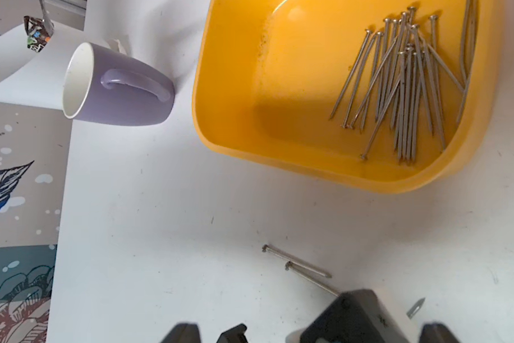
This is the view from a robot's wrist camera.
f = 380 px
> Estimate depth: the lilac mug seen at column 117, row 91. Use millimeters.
~409 millimeters
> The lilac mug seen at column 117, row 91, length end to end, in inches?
~4.9 inches
